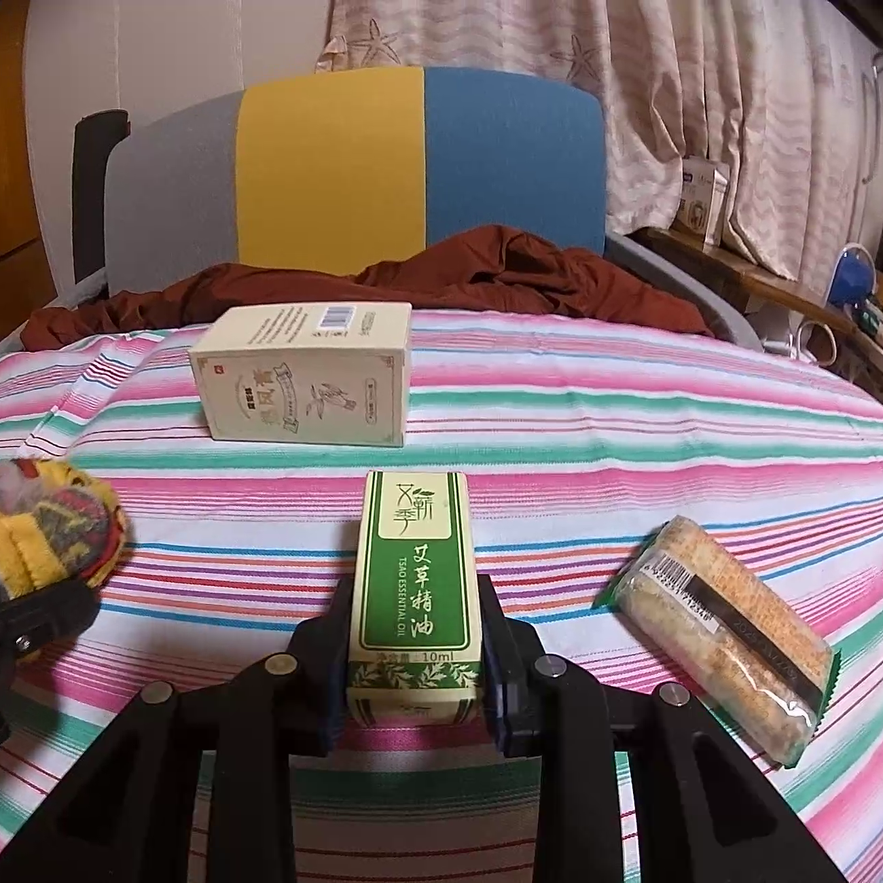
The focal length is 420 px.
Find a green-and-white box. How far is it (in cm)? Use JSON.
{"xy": [416, 629], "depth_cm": 9.1}
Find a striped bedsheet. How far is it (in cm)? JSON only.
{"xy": [583, 433], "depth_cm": 20.0}
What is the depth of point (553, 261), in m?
0.44
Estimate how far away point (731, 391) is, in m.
0.24
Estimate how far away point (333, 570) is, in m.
0.14
